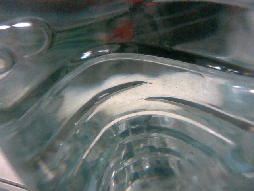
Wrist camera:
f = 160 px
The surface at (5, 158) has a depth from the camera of 7.1 inches.
